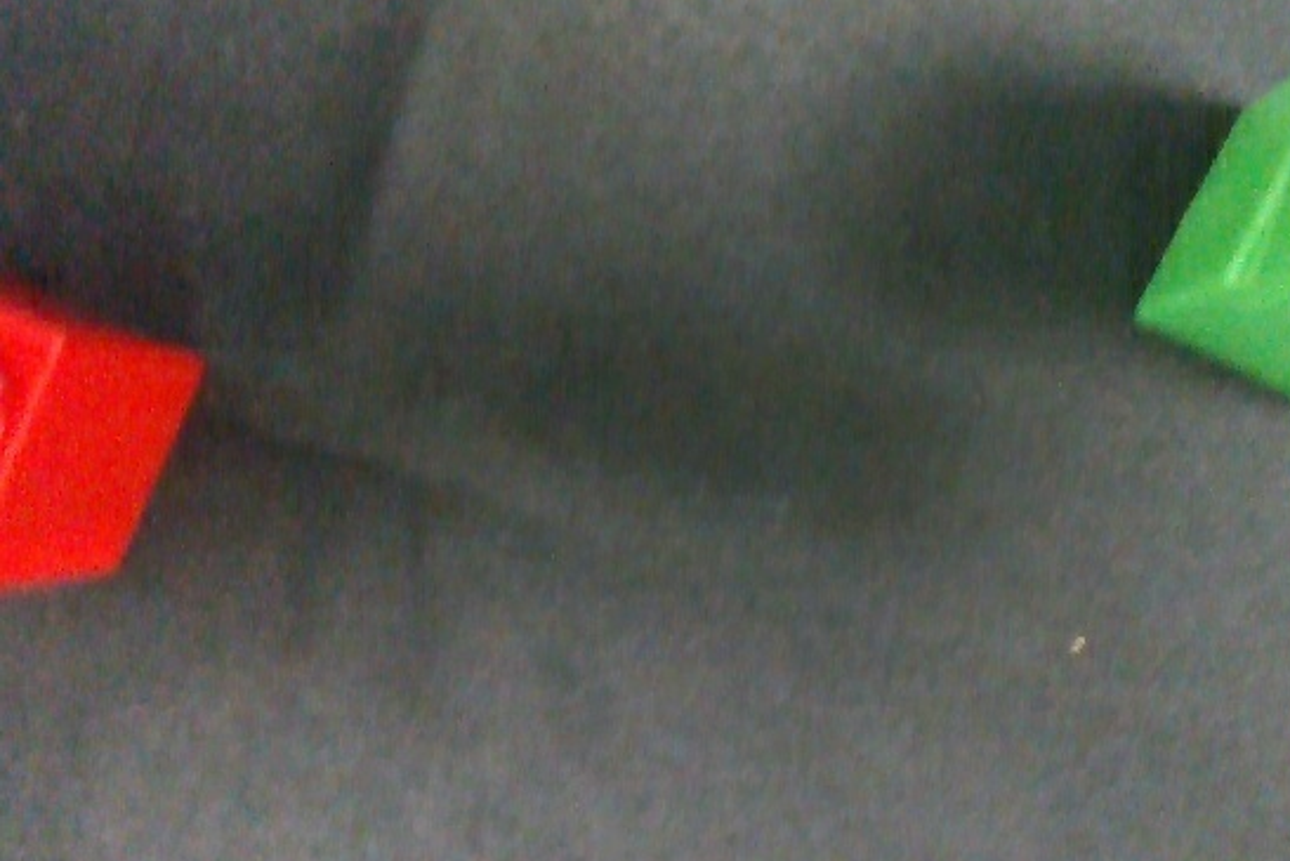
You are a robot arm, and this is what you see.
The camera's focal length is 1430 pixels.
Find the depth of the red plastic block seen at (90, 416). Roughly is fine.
approx. 7 inches
